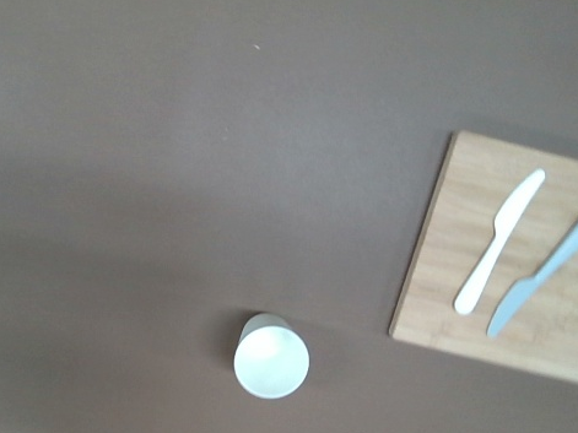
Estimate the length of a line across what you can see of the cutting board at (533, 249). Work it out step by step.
True size ≈ 24.2 cm
Opposite edges: (505, 365), (557, 155)
Size in pixels = √((557 - 505)² + (365 - 155)²) = 216 px
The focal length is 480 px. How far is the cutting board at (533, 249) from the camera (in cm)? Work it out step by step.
Depth = focal length · true size / size in pixels = 480 · 24.2 / 216 = 53.8 cm
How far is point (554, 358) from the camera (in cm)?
55.7
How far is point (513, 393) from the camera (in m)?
0.575
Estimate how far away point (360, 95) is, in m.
0.504
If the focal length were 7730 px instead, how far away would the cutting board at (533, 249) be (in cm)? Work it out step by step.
Depth = focal length · true size / size in pixels = 7730 · 24.2 / 216 = 866.0 cm
